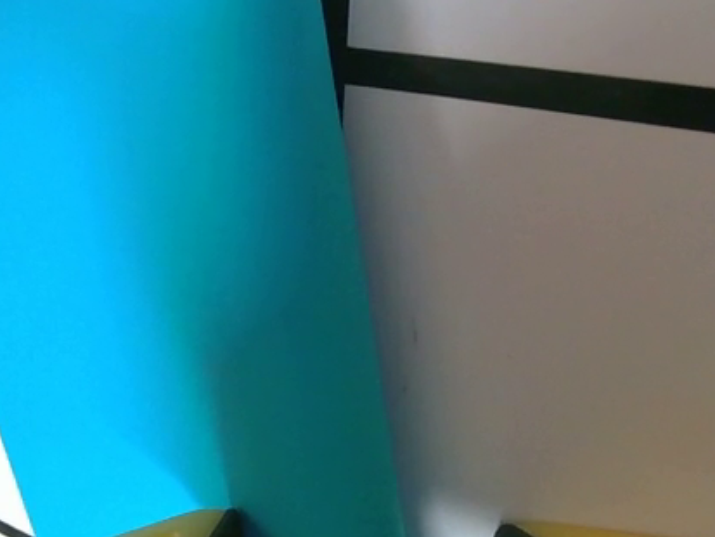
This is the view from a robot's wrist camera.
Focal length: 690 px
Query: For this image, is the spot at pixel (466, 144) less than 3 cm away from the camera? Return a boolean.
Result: false
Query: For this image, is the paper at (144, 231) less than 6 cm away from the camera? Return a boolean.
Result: false
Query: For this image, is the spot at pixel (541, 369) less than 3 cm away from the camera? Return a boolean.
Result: false
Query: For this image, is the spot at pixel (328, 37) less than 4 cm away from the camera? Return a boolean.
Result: false
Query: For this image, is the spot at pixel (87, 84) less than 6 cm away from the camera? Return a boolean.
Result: false
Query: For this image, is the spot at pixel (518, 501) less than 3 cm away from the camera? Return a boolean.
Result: false
